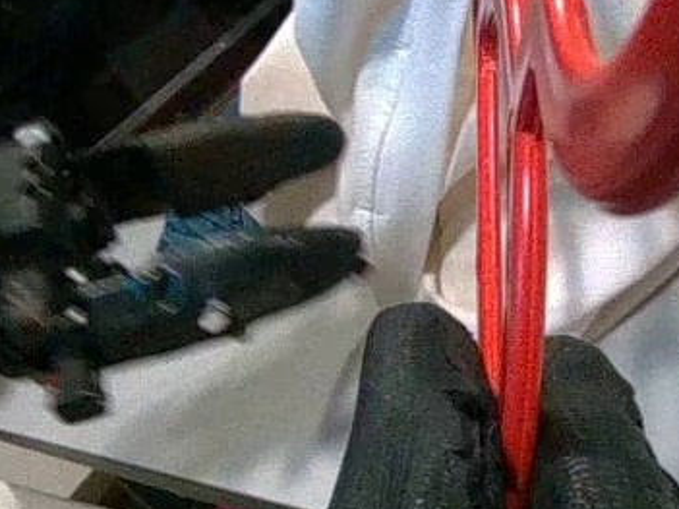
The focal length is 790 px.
Question: Find the depth of the point at [428, 175].
Answer: 21.3 cm

Question: distance from camera to the point at [318, 428]?
Answer: 31.3 cm

Question: How far is the point at [428, 175] from the point at [57, 240]?
Answer: 9.5 cm

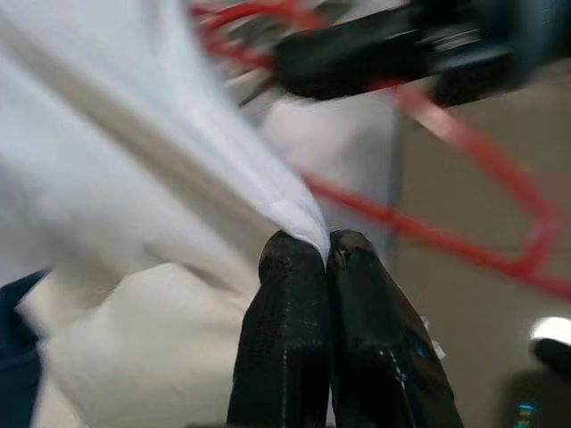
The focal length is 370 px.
Question: Find the depth of the point at [322, 275].
Answer: 7.4 cm

Question: distance from camera to the point at [343, 242]?
Answer: 8.0 cm

Question: How far is the point at [302, 206] from the point at [204, 119]?
Answer: 3.6 cm

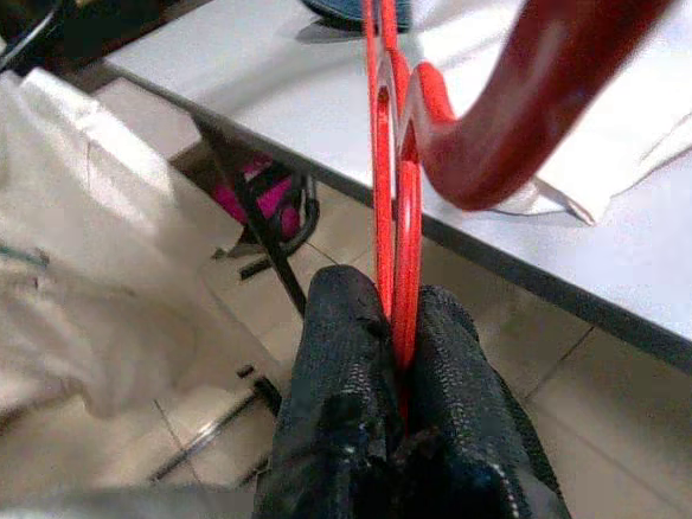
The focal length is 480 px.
Question: Find the depth of the point at [553, 262].
Answer: 18.8 cm

Question: distance from camera to the point at [71, 217]?
Answer: 49.4 cm

Question: How far is the point at [345, 357] from the point at [71, 217]?
Answer: 51.9 cm

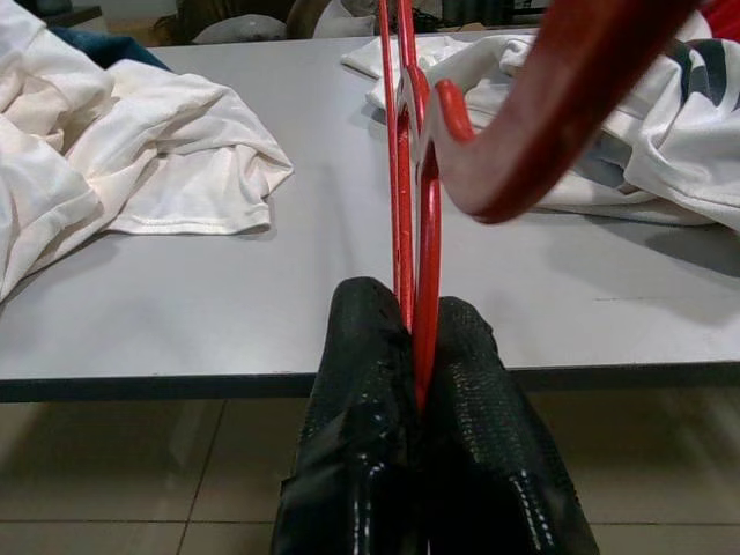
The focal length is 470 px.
Question: Find the depth of the point at [194, 334].
Answer: 22.5 cm

Question: distance from camera to the point at [564, 364]?
Answer: 19.9 cm

Question: How far is the point at [693, 400] from the point at [194, 334]?
Answer: 101.7 cm

